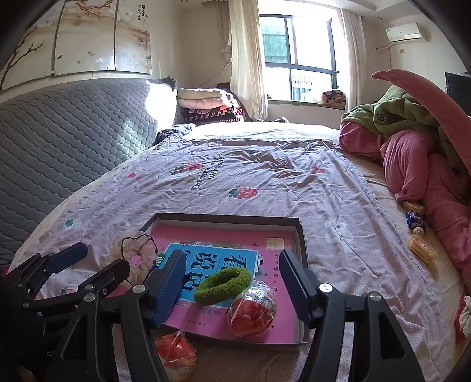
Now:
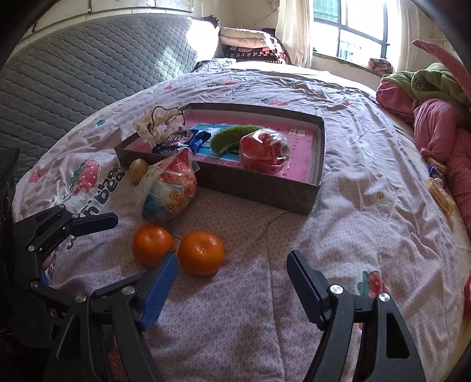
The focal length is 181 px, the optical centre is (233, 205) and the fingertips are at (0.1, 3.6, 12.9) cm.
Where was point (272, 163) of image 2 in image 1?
[262, 330]
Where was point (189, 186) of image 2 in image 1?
[191, 363]
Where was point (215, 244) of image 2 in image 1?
out of view
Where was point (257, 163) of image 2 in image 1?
[248, 335]
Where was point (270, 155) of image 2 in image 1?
[260, 327]
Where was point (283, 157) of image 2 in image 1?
[272, 317]
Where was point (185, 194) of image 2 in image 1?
[189, 369]
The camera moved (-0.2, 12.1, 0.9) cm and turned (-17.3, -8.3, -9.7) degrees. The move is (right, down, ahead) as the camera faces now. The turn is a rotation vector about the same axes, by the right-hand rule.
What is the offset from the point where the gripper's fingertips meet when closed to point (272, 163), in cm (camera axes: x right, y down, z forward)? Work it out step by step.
Same point in image 1: (262, 330)
Lens distortion: too large to triangulate
Depth by eye ≈ 16.7 cm
Right of the camera ≈ 3.7 cm
Down from the camera ≈ -4.0 cm
Offset = (right, down, depth) − fingertips = (3.7, -4.0, 16.7) − (0.1, 3.6, 12.9) = (3.6, -7.6, 3.8) cm
Would the fingertips close on that exact spot? no
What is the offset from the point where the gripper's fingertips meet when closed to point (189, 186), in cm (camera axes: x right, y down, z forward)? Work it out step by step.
Same point in image 1: (191, 363)
Lens distortion: too large to triangulate
Depth by eye ≈ 16.0 cm
Right of the camera ≈ -4.0 cm
Down from the camera ≈ -1.8 cm
Offset = (right, down, depth) − fingertips = (-4.0, -1.8, 16.0) − (0.1, 3.6, 12.9) = (-4.1, -5.4, 3.1) cm
Would the fingertips close on that exact spot? no
